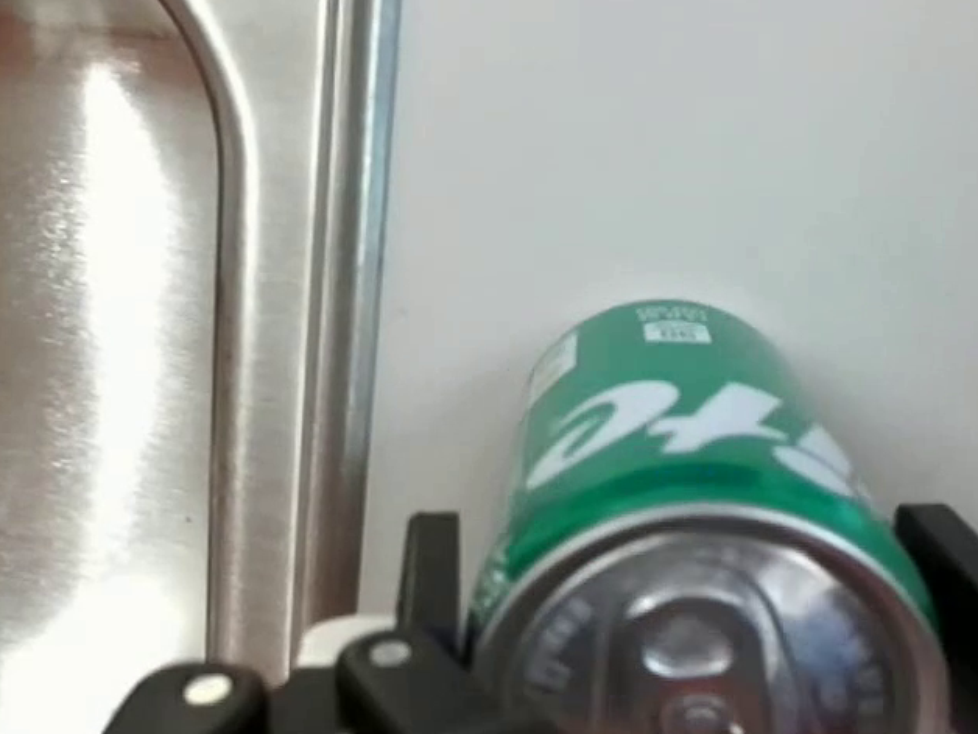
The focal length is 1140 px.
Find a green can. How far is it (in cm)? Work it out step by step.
Pixel: (698, 596)
Endpoints: (490, 556), (910, 561)
Size in pixels = sqrt((910 - 490)^2 + (561 - 556)^2) = 420 px
Real size ≈ 4.8 cm
Depth = focal length * real size / size in pixels = 1140 * 4.8 / 420 = 13.0 cm
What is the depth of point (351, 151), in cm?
22.5
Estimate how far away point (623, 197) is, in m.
0.219
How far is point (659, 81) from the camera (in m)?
0.211
